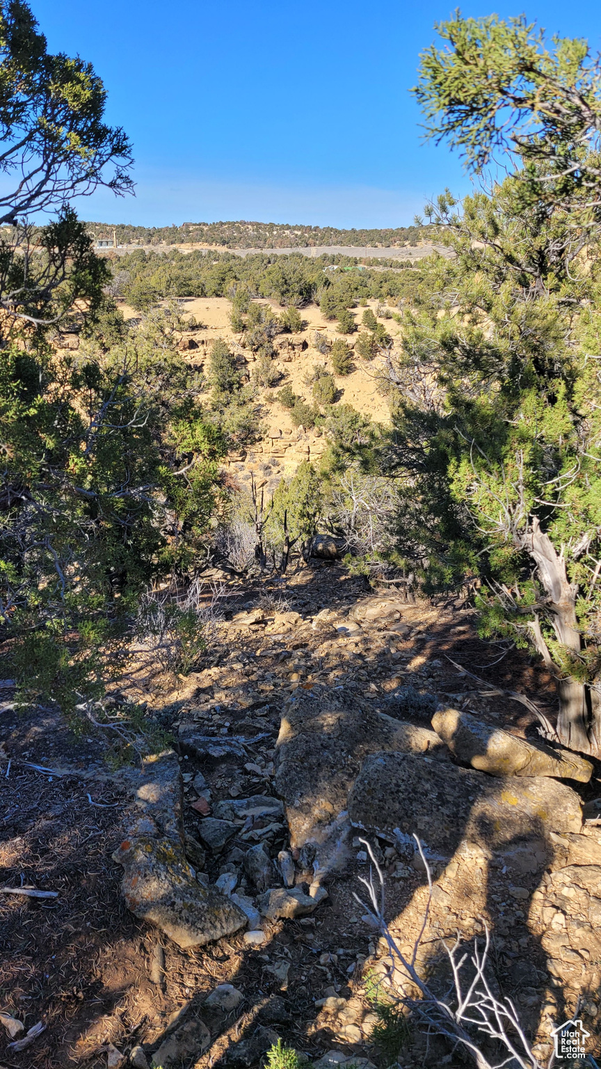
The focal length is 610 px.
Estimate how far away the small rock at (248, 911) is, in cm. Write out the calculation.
Edges: (236, 893), (257, 929)
Physical span ≈ 21.8 cm
Span in pixels = √((257 − 236)² + (929 − 893)²) = 42 px
Depth = focal length × physical span / span in pixels = 610 × 21.8 / 42 = 316.6 cm
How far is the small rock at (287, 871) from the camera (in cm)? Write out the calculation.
Edges: (283, 850), (290, 887)
Physical span ≈ 22.1 cm
Span in pixels = √((290 − 283)² + (887 − 850)²) = 38 px
Depth = focal length × physical span / span in pixels = 610 × 22.1 / 38 = 354.8 cm
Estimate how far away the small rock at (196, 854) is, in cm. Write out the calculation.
Edges: (184, 837), (204, 865)
Physical span ≈ 20.4 cm
Span in pixels = √((204 − 184)² + (865 − 837)²) = 34 px
Depth = focal length × physical span / span in pixels = 610 × 20.4 / 34 = 366.0 cm
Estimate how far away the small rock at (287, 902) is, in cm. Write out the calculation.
Edges: (257, 908), (317, 903)
Physical span ≈ 31.7 cm
Span in pixels = √((317 − 257)² + (908 − 903)²) = 60 px
Depth = focal length × physical span / span in pixels = 610 × 31.7 / 60 = 322.3 cm
